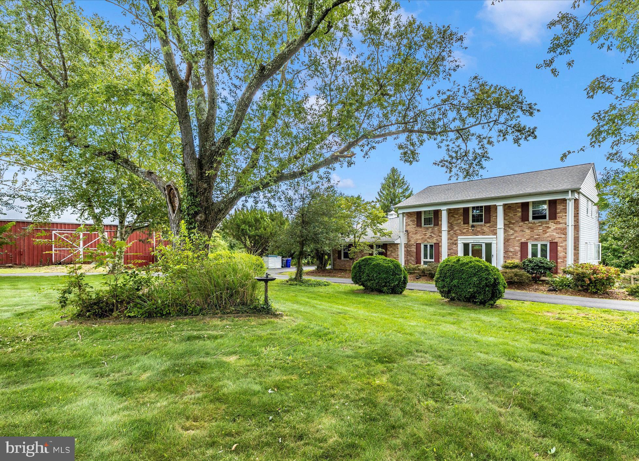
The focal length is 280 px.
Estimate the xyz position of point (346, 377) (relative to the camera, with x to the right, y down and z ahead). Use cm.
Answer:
(31, 173, 326)

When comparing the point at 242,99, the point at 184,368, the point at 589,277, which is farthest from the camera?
the point at 589,277

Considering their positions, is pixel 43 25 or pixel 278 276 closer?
pixel 43 25

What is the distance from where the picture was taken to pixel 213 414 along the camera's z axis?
98.1 inches

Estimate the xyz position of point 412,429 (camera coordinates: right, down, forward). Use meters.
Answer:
(0.80, 1.70, 2.38)

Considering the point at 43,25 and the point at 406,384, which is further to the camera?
the point at 43,25

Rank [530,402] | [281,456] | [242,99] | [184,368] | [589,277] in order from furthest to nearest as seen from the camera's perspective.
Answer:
[589,277], [242,99], [184,368], [530,402], [281,456]

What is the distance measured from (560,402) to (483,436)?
1.20 meters

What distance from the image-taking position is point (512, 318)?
6973 millimetres

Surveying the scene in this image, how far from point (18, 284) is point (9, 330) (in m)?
7.89

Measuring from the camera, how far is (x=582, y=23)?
540 cm

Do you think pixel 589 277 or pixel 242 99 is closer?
pixel 242 99

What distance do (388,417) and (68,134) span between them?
10.3m

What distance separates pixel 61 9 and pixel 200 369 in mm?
11156

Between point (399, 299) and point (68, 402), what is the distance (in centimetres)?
904

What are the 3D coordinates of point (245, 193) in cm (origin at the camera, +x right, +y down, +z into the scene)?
(-202, -100, 762)

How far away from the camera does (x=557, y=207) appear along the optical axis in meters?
15.1

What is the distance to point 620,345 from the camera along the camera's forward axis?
4.87m

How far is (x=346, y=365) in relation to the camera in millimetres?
3623

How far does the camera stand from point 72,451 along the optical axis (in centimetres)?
202

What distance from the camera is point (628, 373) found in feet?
11.9

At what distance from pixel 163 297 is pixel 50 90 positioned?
7.71 metres

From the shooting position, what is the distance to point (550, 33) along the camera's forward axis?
5652 mm
